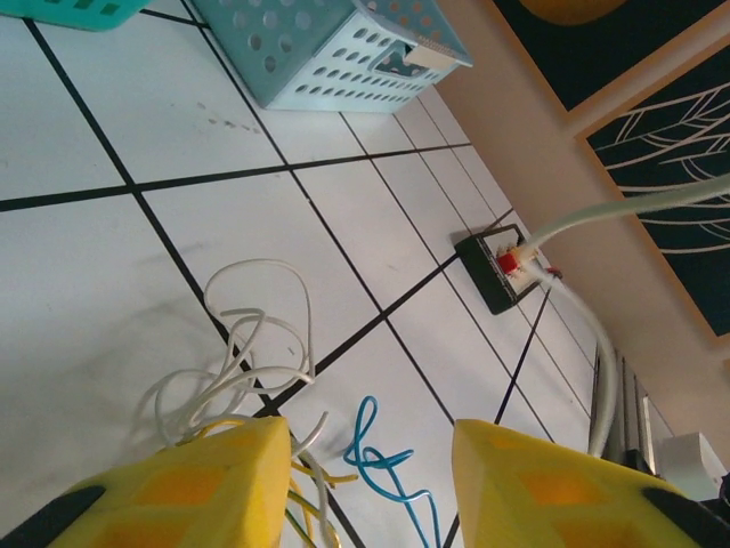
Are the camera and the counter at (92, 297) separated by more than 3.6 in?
yes
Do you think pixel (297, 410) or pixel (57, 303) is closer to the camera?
pixel (57, 303)
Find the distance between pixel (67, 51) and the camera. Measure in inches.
7 in
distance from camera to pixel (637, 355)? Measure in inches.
25 in
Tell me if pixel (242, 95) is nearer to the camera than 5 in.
no
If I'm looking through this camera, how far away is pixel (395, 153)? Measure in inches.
15 in
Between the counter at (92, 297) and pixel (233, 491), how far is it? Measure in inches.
4 in
